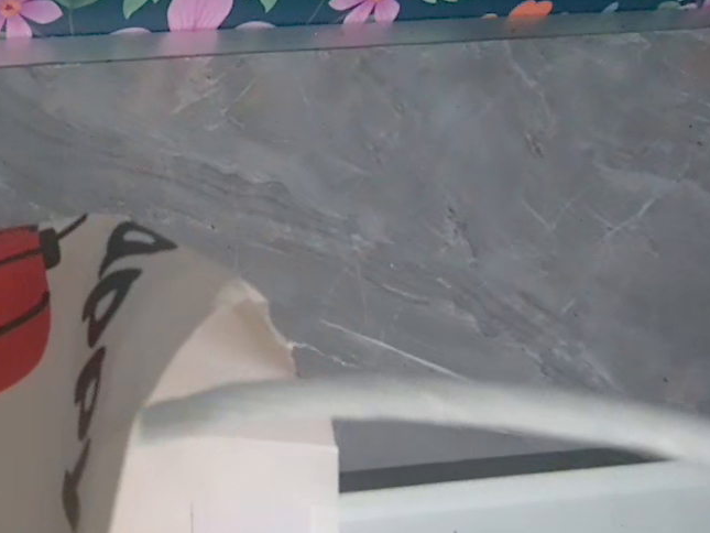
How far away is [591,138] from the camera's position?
0.552 m

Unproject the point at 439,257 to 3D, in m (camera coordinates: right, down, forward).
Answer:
(0.039, -0.004, 0.454)

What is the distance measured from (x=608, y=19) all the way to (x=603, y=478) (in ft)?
1.126

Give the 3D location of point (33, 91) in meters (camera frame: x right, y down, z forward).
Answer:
(-0.176, -0.094, 0.390)

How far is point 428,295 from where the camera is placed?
43.7 cm

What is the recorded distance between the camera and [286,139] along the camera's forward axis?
0.450 m

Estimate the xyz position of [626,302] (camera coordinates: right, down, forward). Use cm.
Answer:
(13.5, 2.1, 49.3)

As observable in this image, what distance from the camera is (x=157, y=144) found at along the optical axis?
0.408 meters

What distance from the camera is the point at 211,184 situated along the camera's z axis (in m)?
0.411

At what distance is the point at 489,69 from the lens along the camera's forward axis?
55.0 centimetres

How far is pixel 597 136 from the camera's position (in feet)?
1.823

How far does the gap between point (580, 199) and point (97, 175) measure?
28.9cm

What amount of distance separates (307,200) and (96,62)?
147 millimetres

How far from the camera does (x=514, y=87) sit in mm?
551

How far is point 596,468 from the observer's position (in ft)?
1.395
